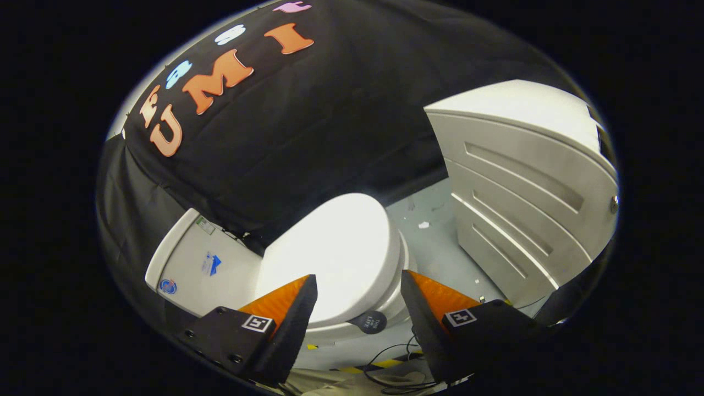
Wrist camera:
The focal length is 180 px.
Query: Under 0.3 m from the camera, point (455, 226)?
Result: no
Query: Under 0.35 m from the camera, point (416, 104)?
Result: no
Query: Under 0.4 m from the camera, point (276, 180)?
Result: no
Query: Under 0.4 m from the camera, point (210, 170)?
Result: no
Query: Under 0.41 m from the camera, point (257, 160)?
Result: no
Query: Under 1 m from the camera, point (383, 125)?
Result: yes
